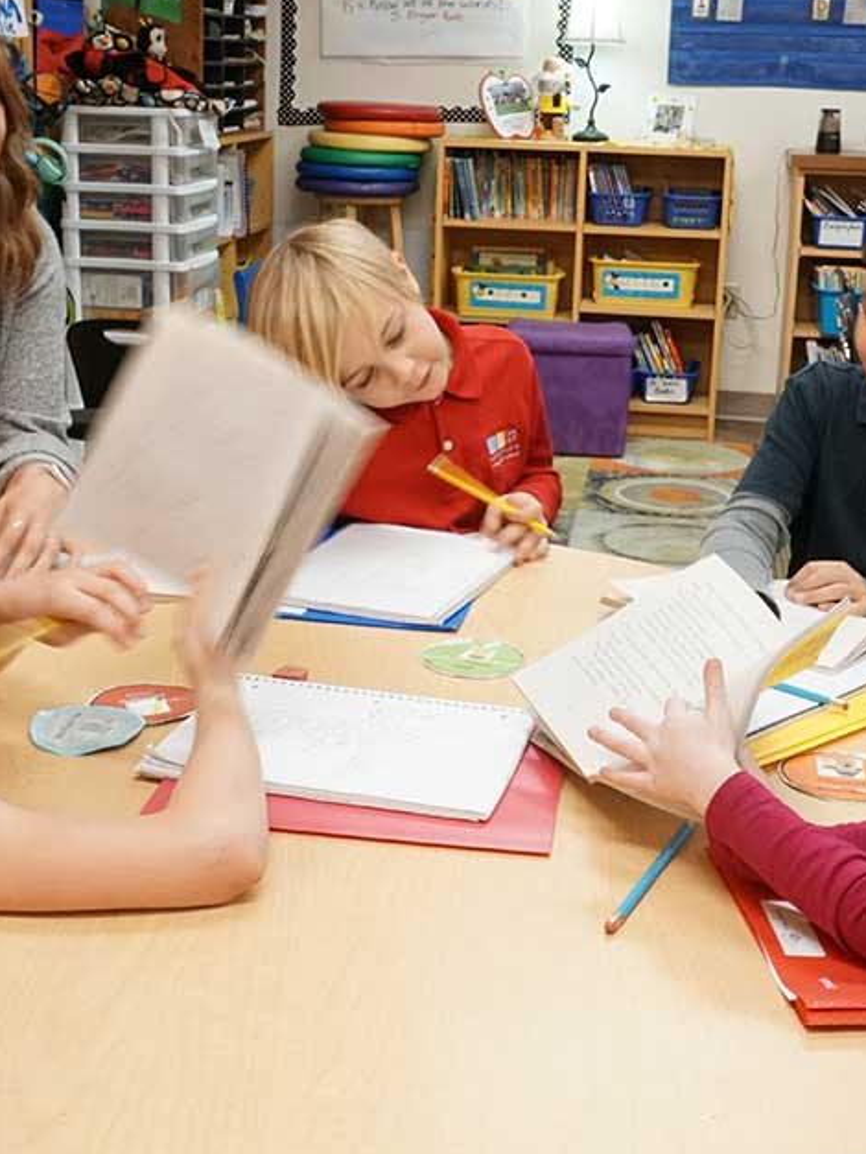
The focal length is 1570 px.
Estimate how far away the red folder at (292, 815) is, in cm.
115.2
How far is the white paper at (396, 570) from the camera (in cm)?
174.2
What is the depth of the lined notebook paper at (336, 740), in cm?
126.4
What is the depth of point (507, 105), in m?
5.527
